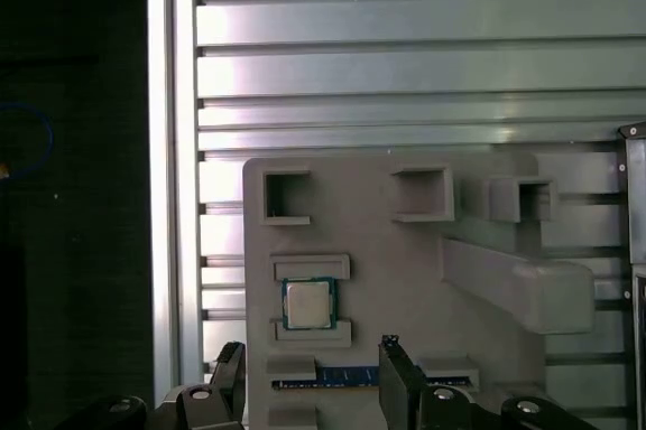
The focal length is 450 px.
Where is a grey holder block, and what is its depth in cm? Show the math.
Pixel: (330, 265)
Edges: (273, 267), (349, 266)
Apparent size = sqrt((349 - 273)^2 + (267 - 266)^2) = 76 px
Real size ≈ 5.4 cm
Depth = focal length * real size / apparent size = 450 * 5.4 / 76 = 32.0 cm
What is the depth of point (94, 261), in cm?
118.2
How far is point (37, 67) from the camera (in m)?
1.198
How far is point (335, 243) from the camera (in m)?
0.325
